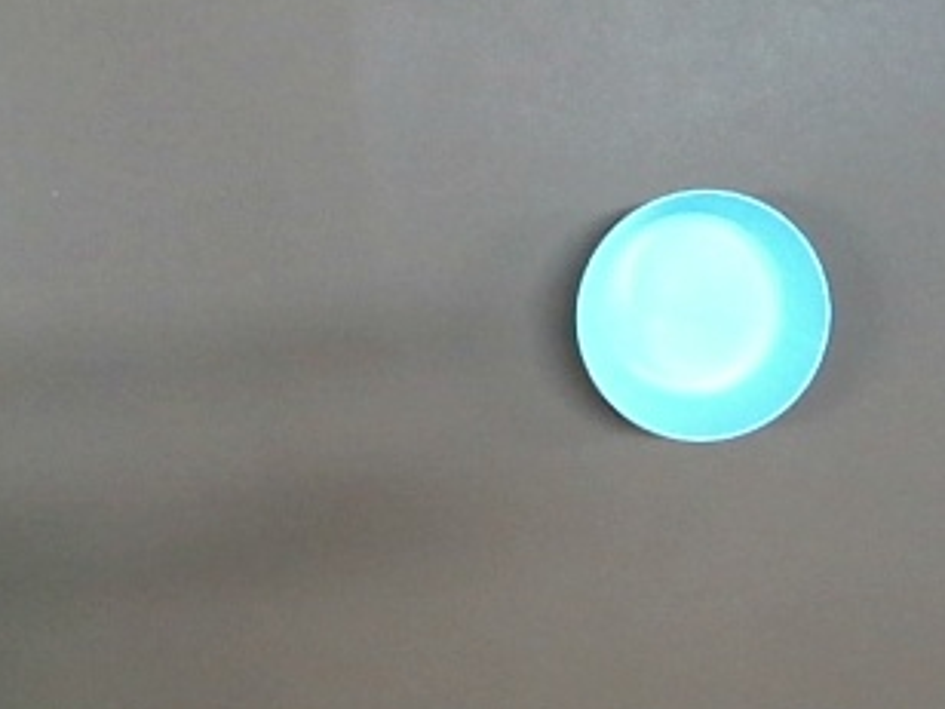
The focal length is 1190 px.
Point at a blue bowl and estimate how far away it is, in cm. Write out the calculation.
Location: (704, 299)
Edges: (578, 316), (829, 316)
Size in pixels = 829 - 578 = 251 px
Real size ≈ 12.2 cm
Depth = focal length · real size / size in pixels = 1190 · 12.2 / 251 = 57.8 cm
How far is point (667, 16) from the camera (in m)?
0.584
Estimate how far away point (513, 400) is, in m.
0.609
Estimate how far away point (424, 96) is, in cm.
58.9
